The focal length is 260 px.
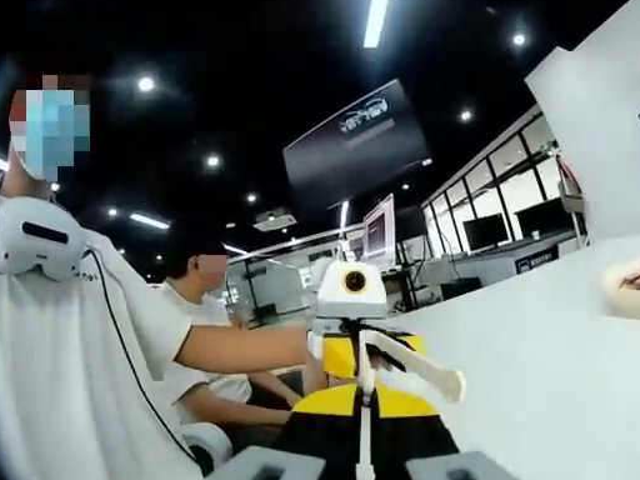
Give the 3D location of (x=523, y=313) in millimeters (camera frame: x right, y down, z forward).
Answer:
(338, 117, 332)

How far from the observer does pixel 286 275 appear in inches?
202.99

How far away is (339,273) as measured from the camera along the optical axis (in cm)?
27.5

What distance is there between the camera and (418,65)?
214.7cm

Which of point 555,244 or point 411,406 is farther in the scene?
point 555,244

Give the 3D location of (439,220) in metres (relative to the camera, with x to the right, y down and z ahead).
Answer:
(2.578, -0.464, 5.312)

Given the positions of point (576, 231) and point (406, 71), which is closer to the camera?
point (576, 231)

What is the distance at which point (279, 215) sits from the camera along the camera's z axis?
5159mm

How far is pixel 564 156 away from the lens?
5.494 ft

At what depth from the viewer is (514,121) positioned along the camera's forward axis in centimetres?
270.5

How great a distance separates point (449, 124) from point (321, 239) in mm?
3283

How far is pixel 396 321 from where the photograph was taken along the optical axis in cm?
59.5

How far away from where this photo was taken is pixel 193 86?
1.947 metres

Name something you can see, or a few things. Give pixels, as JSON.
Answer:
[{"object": "desk", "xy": [571, 401]}]

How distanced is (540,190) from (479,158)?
138.8 centimetres

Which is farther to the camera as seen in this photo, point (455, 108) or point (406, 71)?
point (455, 108)

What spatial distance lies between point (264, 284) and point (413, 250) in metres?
2.881

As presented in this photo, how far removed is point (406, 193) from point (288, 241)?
267.8cm
